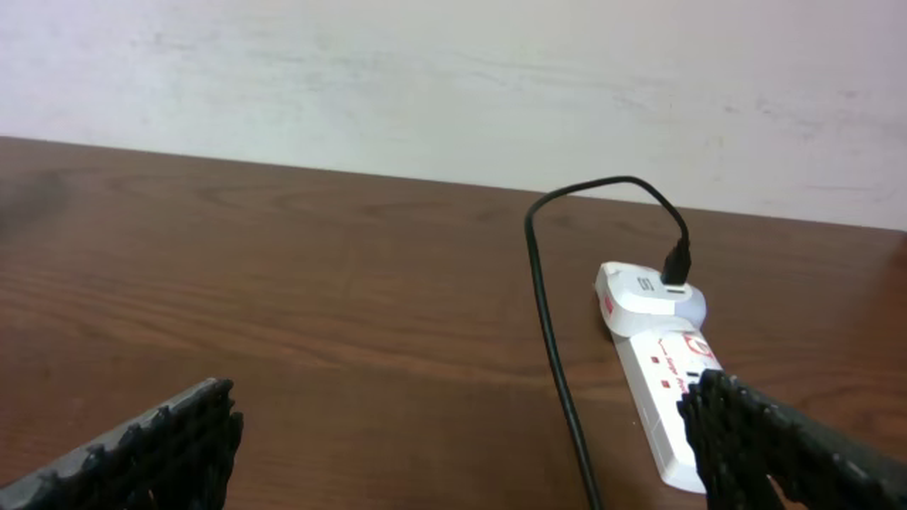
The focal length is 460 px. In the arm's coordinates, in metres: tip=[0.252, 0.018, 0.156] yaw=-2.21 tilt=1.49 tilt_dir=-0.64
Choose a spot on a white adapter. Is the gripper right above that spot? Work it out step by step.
White adapter: at (654, 312)
Going straight down, the gripper lands: below the picture
Gap right in the picture ≈ 0.150 m
Gap up in the picture ≈ 0.199 m
Picture right, in the arm's axes = (cos(yaw), sin(yaw)) = (cos(-2.21), sin(-2.21)) = (-0.597, -0.803)
Picture up, in the arm's axes = (-sin(yaw), cos(yaw)) = (0.803, -0.597)
Move = gap right × picture right + gap up × picture up = 0.150 × (-0.597, -0.803) + 0.199 × (0.803, -0.597) = (0.070, -0.239) m
New position = tip + move = (0.252, 0.018) + (0.070, -0.239) = (0.322, -0.221) m
Distance to move = √(0.070² + (-0.239)²) = 0.249 m
Lined up (within 0.02 m)? 0.249 ≥ 0.02, so no
